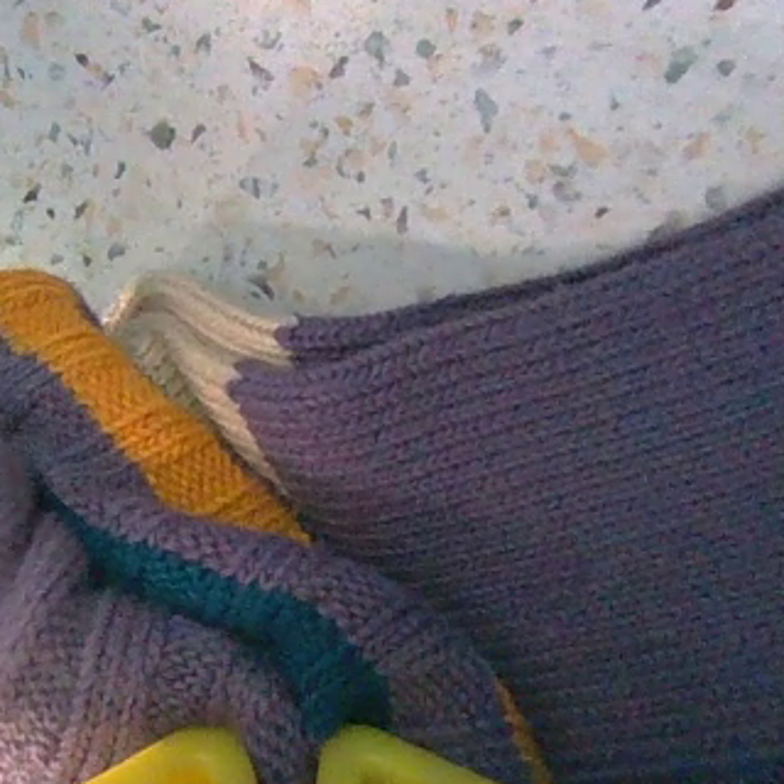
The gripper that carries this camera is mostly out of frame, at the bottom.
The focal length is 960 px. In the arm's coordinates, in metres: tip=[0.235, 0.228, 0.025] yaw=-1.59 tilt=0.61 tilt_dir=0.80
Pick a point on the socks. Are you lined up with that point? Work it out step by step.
Socks: pixel (672, 491)
Going straight down, the gripper lands at: (374, 714)
Gap right in the image ~ 0.031 m
Gap up in the image ~ 0.028 m
Image right, in the arm's axes = (cos(yaw), sin(yaw)) = (cos(-1.59), sin(-1.59)) = (-0.019, -1.000)
Image up, in the arm's axes = (-sin(yaw), cos(yaw)) = (1.000, -0.019)
Move = gap right * image right + gap up * image up = 0.031 * (-0.019, -1.000) + 0.028 * (1.000, -0.019) = (0.027, -0.032) m
Target = tip + move = (0.235, 0.228) + (0.027, -0.032) = (0.262, 0.196) m
Length of the move = sqrt(0.027**2 + (-0.032)**2) = 0.042 m
Lined up (within 0.02 m)? 0.042 >= 0.02, so no
